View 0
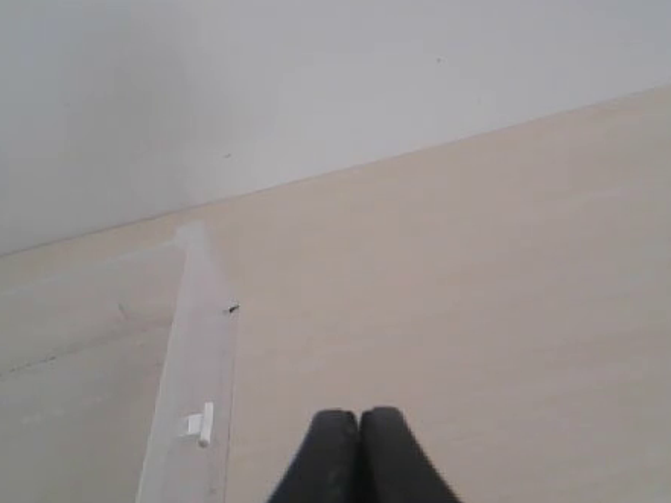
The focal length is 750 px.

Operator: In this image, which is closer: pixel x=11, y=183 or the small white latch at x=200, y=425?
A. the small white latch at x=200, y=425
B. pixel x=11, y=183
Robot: A
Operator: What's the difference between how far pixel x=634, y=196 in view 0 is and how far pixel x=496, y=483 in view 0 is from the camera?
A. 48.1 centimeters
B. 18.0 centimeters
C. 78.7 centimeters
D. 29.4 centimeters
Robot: B
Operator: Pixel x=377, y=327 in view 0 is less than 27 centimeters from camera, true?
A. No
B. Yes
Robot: A
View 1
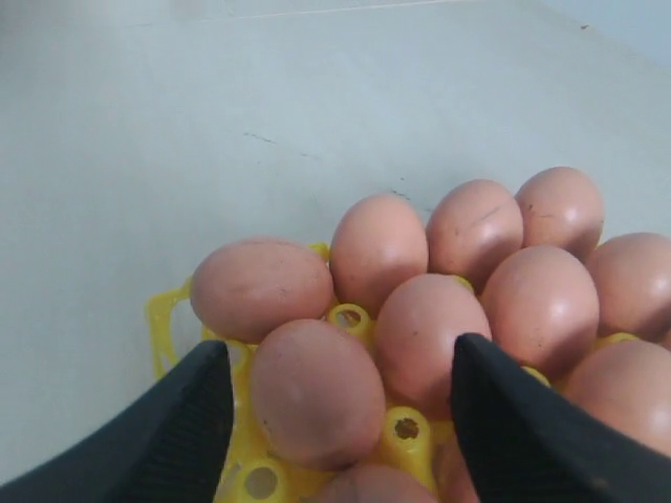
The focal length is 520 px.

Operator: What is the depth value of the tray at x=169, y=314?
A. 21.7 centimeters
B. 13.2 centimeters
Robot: A
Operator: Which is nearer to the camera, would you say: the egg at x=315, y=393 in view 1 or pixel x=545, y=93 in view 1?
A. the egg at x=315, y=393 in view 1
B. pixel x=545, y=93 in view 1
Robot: A
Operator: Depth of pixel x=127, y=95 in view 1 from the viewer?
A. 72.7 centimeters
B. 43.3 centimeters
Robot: B
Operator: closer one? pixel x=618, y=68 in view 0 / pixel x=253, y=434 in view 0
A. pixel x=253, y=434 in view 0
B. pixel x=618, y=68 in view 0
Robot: A
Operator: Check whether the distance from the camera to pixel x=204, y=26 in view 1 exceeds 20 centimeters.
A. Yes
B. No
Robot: A
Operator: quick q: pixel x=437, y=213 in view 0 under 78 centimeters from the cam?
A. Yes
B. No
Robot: A
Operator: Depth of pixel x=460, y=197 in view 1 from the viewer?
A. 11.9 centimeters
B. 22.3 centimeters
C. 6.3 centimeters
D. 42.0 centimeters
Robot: B
